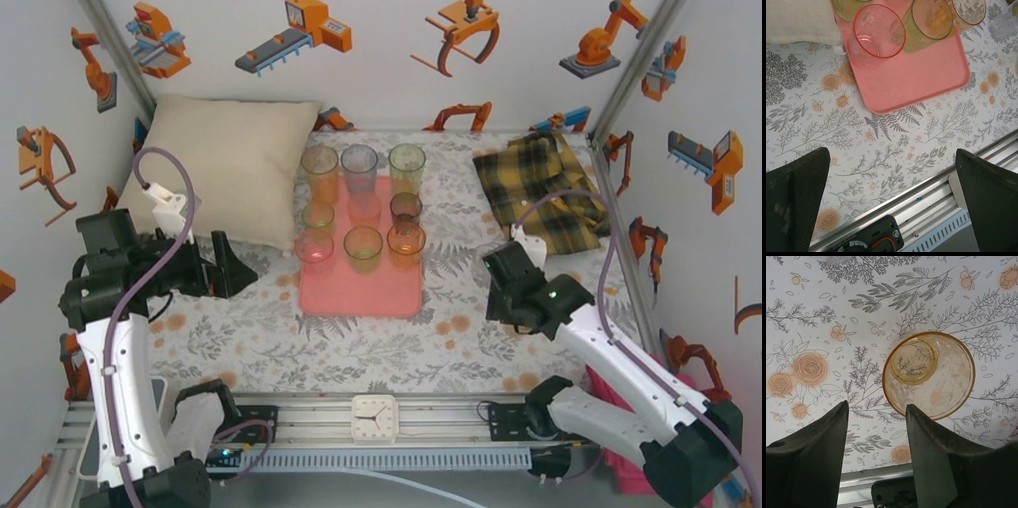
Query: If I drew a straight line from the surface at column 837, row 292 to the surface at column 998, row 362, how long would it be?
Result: 7.7 inches
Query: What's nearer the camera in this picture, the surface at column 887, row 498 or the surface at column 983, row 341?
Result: the surface at column 983, row 341
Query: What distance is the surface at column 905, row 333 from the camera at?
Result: 8.9 inches
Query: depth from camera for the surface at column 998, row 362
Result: 9.7 inches
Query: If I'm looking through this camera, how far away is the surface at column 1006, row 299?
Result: 8.9 inches
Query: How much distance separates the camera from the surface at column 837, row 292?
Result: 8.2 inches
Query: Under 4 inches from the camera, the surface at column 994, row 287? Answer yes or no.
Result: no
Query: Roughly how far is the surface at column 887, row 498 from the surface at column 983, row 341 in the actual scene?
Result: 9.5 inches
